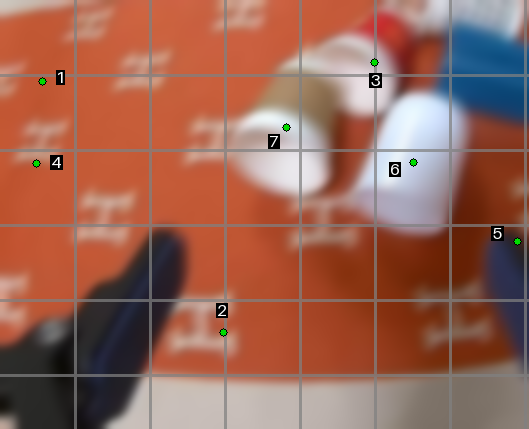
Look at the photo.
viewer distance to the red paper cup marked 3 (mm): 336
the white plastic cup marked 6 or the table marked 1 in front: white plastic cup
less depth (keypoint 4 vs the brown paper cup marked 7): brown paper cup marked 7
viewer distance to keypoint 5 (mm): 106
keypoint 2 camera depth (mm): 336
